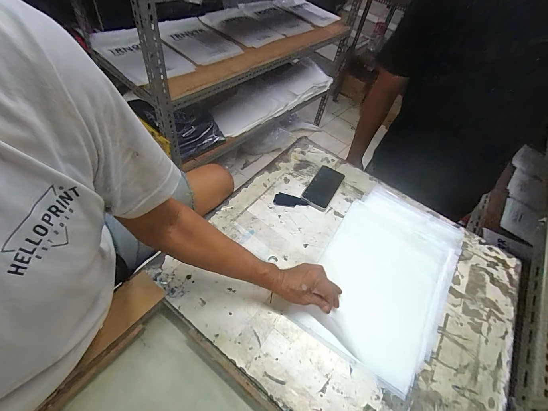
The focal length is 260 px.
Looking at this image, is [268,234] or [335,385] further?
[268,234]

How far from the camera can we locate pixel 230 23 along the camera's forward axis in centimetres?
136.9

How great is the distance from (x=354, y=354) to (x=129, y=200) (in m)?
0.478

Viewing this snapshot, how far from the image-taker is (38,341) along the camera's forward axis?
0.242 metres

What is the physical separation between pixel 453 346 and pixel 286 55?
4.261 ft

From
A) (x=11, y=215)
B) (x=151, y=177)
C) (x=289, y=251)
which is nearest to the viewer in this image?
(x=11, y=215)

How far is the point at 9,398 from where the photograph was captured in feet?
0.901

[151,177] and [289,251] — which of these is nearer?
[151,177]

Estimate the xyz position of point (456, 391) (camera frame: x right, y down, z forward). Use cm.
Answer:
(33.9, 34.6, 48.0)

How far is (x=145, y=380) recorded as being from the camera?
462 millimetres

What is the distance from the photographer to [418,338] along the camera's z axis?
0.533 meters

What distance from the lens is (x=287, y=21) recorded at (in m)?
1.512

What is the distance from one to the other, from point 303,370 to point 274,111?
1.370m

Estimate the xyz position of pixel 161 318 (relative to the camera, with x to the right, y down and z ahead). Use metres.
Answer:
(-0.225, 0.226, 0.517)

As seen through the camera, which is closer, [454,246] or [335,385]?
[335,385]

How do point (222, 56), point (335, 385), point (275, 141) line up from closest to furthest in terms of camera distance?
point (335, 385), point (222, 56), point (275, 141)

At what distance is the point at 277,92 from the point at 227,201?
1171 mm

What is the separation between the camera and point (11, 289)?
0.192 meters

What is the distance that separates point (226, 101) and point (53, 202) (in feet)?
4.888

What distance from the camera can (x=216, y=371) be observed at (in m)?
0.482

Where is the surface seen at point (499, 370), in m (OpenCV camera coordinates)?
(0.447, 0.328, 0.513)

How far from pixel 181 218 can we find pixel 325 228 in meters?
0.385

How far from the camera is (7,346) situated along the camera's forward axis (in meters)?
0.208
